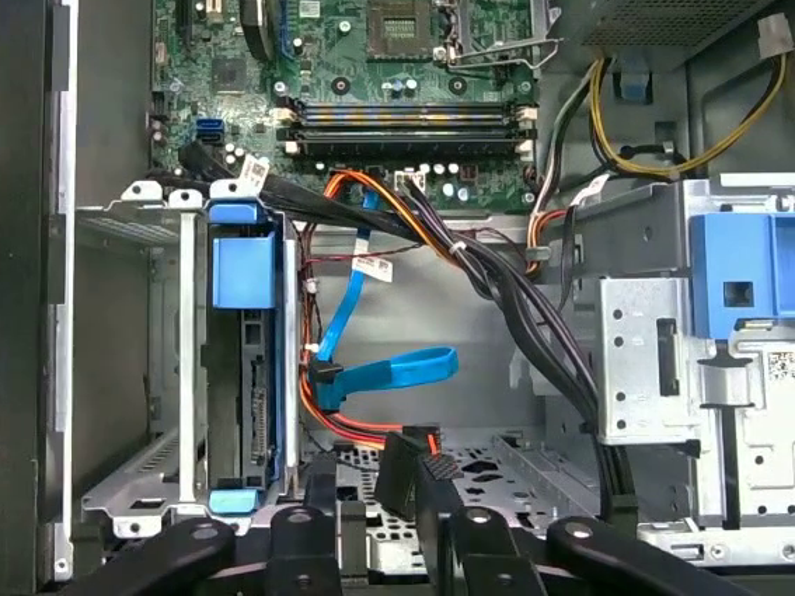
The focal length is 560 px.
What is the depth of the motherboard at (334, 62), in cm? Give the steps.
Real span ≈ 24.2 cm
Edge pixels: (154, 56), (535, 69)
Span in the image = √((535 - 154)² + (69 - 56)²) = 381 px
Distance = focal length · real span / span in the image = 560 · 24.2 / 381 = 35.6 cm
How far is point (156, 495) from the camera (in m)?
0.218
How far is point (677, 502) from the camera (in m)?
0.214
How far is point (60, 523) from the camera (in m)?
0.191
